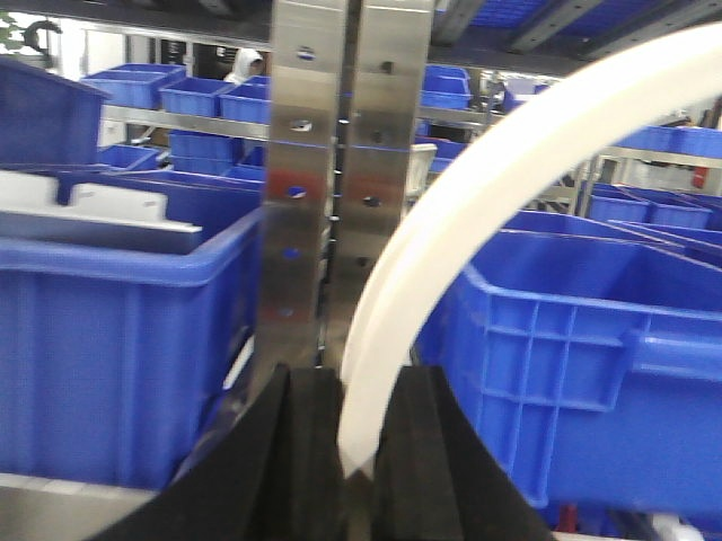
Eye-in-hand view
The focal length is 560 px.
Question: For this image, determine the depth of point 635,408. (Unit: cm) Leave out the unit.
Answer: 40.1

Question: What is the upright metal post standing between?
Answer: The metal post stands between large blue bins on its left and right.

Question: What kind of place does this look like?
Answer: It looks like a storage or work area with metal racks and plastic bins.

Question: Determine whether point 323,320 is positioned farther from the camera than point 631,354. Answer yes or no.
Answer: yes

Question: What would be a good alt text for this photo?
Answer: A curved white tube held in a dark gripper in front of blue plastic bins and metal shelving.

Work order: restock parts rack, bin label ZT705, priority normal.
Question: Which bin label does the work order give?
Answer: ZT705

Question: Is it the case that point 413,27 is closer to the camera than the curved white PVC pipe at 530,135? Answer yes or no.
Answer: no

Question: Taking depth into account, what's the distance between the curved white PVC pipe at 530,135 and point 635,408, in cm? Leave out the unit.
Answer: 38.3

